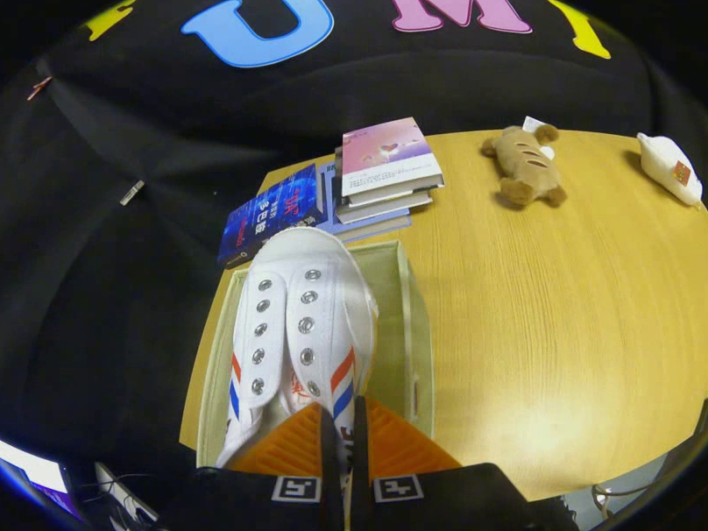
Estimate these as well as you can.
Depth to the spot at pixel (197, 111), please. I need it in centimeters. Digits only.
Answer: 61.8
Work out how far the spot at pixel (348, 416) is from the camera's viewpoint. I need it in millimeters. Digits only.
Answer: 119
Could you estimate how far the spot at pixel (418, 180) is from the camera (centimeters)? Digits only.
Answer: 41.3
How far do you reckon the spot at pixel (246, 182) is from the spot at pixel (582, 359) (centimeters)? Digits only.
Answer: 102.0
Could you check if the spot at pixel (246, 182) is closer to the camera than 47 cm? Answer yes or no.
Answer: no
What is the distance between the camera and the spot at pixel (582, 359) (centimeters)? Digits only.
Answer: 25.2
